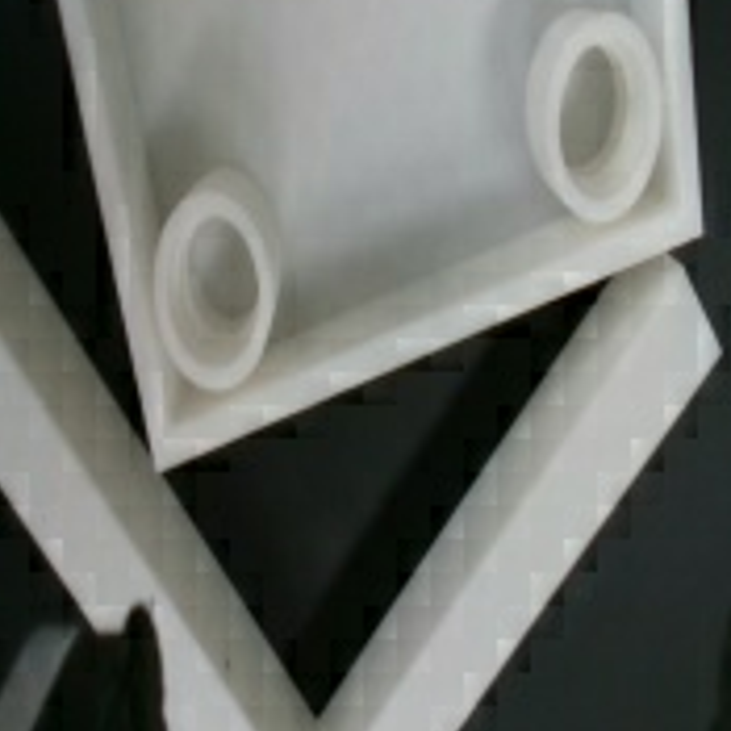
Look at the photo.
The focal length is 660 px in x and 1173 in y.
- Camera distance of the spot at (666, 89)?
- About 18.4 centimeters
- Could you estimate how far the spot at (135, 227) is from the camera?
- About 19.6 centimeters
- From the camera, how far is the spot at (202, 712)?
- About 21.3 centimeters
